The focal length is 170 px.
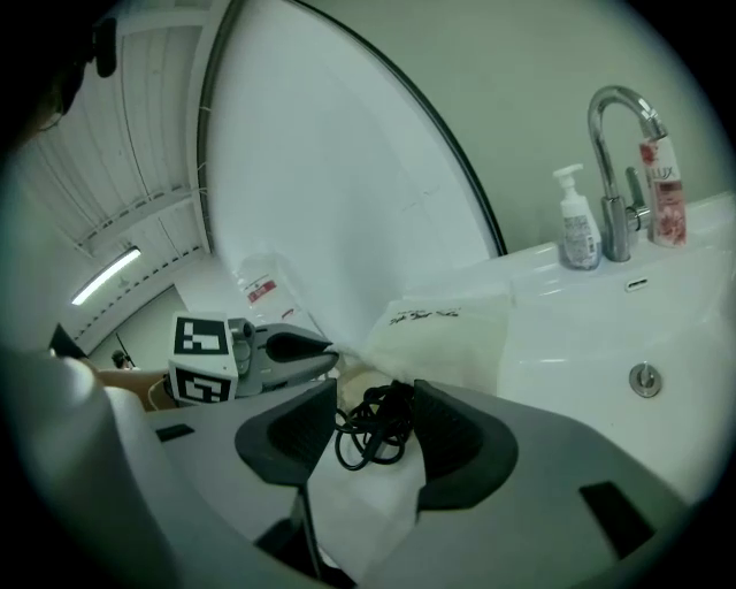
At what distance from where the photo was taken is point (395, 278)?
53.2 centimetres

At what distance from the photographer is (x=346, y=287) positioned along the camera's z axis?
707mm

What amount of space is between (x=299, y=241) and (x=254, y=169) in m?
0.505

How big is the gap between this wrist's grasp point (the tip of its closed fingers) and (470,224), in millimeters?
377

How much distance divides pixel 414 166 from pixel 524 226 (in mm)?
341

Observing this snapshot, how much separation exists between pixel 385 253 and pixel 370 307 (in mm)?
247

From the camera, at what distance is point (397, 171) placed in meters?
0.363

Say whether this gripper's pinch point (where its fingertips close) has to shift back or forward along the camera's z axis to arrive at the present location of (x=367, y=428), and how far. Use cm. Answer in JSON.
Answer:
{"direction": "forward", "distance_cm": 5.0}

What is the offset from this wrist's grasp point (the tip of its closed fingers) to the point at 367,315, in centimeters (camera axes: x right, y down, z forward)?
(-0.7, 3.0, 61.3)

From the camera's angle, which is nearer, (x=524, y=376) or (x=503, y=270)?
(x=524, y=376)

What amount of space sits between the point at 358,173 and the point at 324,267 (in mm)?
414

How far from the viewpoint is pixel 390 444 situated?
16.1cm

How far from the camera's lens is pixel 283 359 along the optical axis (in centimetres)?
18.9

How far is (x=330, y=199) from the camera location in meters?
0.525

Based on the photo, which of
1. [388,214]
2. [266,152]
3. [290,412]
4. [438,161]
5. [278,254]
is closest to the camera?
[290,412]

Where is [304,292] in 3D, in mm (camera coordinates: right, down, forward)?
(-396, -19, 996)

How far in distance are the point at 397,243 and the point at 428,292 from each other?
159mm

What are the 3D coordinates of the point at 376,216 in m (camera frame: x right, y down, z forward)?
(0.017, -0.222, 0.461)

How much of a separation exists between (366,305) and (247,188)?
102.0cm

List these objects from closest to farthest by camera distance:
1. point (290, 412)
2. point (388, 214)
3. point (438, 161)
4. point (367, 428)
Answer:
point (290, 412), point (367, 428), point (438, 161), point (388, 214)

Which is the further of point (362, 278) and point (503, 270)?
point (362, 278)

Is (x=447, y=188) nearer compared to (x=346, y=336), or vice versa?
(x=447, y=188)

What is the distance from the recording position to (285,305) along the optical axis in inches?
42.69

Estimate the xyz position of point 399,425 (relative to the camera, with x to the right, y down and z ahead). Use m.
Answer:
(0.031, 0.137, 0.159)

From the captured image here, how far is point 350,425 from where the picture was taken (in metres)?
0.164

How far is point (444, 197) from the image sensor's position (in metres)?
0.333

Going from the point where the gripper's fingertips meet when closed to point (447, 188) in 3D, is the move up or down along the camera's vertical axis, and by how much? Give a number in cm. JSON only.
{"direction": "up", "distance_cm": 28.4}
